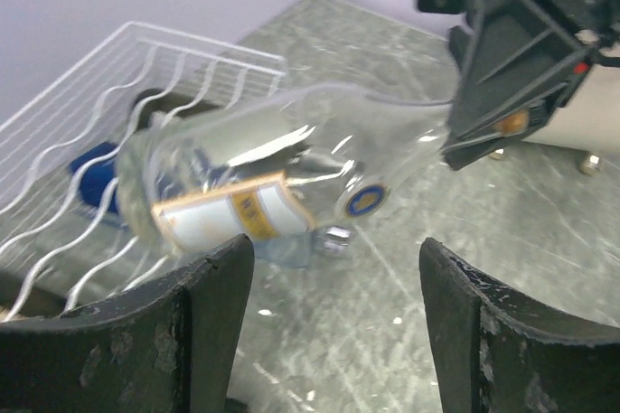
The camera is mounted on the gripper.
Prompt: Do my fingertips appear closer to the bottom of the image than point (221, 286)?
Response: No.

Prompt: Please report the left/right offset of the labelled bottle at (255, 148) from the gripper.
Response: Left: 4.6 centimetres.

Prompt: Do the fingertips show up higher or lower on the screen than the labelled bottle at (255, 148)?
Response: Lower.

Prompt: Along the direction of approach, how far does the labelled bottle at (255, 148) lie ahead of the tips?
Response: 7.1 centimetres.

